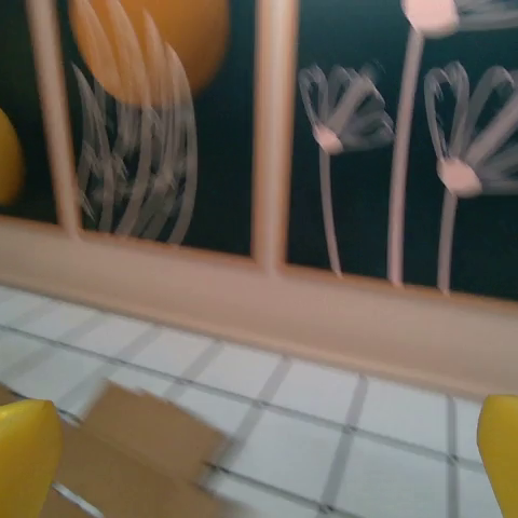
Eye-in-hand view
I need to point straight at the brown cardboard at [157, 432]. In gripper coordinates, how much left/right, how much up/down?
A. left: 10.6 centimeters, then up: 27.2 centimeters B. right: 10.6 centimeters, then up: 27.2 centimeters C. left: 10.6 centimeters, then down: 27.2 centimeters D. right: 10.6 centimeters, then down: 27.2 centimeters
C.
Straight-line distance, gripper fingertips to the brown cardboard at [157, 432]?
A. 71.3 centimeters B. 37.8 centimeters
B.
